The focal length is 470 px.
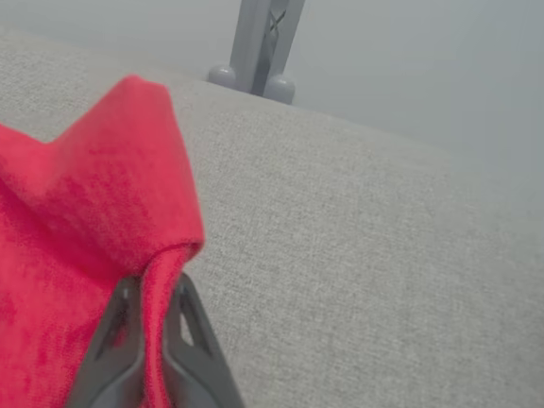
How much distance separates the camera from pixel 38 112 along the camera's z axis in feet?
0.854

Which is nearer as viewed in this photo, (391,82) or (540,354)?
(540,354)

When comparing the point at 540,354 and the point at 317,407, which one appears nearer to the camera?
the point at 317,407

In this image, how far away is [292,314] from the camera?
0.667 ft

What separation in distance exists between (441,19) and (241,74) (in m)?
0.233

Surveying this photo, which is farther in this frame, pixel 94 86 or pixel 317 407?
pixel 94 86

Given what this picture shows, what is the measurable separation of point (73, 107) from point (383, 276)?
7.96 inches

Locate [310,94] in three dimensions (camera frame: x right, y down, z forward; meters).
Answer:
(0.047, -0.144, 0.650)

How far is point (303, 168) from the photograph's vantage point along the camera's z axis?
291mm

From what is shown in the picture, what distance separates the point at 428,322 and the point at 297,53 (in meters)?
0.464

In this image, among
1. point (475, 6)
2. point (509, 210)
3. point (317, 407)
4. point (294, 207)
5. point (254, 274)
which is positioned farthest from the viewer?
point (475, 6)

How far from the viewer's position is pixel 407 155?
1.127 feet

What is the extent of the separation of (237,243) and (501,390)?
0.391ft

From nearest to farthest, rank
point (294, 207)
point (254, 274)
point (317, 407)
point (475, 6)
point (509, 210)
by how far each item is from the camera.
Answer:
point (317, 407)
point (254, 274)
point (294, 207)
point (509, 210)
point (475, 6)

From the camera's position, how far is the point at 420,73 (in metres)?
0.605

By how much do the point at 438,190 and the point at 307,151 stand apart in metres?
0.080

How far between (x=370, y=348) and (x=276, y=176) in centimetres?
11.0

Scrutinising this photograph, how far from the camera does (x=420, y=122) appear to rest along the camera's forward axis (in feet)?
2.107

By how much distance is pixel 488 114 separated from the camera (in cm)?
61.9

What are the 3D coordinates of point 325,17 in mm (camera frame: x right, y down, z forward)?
(60, -220, 585)

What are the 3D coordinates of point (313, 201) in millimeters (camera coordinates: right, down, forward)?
(21, -1, 266)

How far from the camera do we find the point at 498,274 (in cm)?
26.4

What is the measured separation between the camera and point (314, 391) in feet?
0.593
